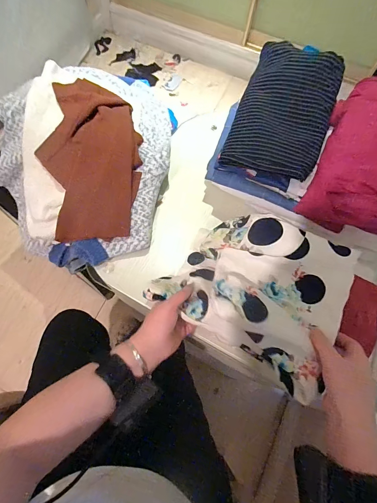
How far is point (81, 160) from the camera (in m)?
0.547
